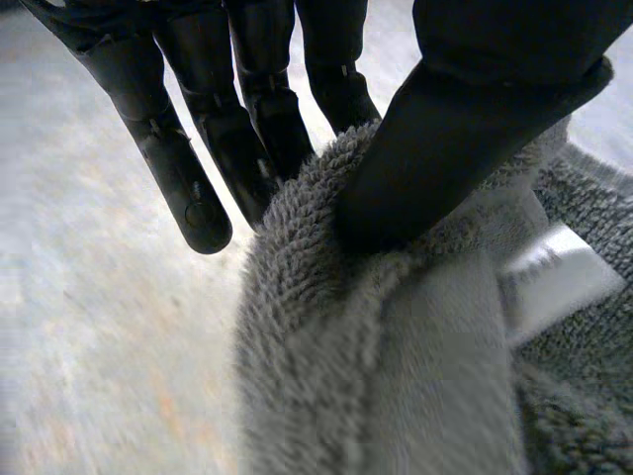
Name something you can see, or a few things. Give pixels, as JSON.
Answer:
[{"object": "towel", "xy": [326, 376]}]

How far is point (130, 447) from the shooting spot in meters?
0.54

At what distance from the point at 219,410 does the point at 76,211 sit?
469mm

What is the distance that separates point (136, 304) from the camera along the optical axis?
2.117 feet

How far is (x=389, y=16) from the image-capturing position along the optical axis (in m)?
1.05

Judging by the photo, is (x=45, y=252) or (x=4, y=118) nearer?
(x=45, y=252)

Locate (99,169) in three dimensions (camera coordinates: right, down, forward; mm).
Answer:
(-445, -145, 787)

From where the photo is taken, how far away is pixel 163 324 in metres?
0.63

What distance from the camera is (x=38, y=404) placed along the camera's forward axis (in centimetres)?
56.3

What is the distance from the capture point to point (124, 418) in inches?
21.96

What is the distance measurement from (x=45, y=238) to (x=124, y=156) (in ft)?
0.73

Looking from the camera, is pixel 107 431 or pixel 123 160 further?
pixel 123 160

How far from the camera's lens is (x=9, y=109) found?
86.9 centimetres

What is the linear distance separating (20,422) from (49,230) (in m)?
0.33

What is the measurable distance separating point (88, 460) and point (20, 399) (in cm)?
14.5

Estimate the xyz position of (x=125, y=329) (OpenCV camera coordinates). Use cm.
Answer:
(-31.1, 14.3, 62.3)

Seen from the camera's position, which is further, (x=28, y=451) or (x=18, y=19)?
(x=18, y=19)

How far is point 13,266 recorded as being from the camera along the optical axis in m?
0.67
